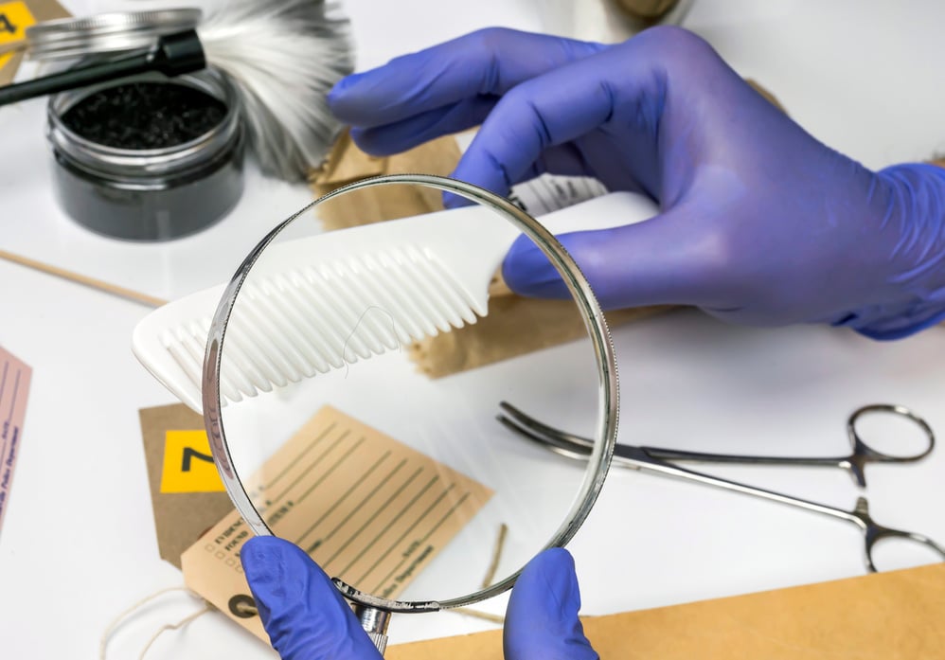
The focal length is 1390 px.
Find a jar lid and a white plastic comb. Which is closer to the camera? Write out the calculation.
Jar lid: at (106, 32), depth ≈ 51.7 cm
White plastic comb: at (347, 294), depth ≈ 37.0 cm
Comparison: 37.0 < 51.7
Answer: white plastic comb
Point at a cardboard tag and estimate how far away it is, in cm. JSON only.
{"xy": [340, 514], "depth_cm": 38.7}
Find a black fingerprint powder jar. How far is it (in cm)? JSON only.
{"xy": [148, 154], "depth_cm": 48.1}
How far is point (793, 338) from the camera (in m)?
0.513
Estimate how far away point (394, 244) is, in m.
0.375
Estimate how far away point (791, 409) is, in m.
0.487
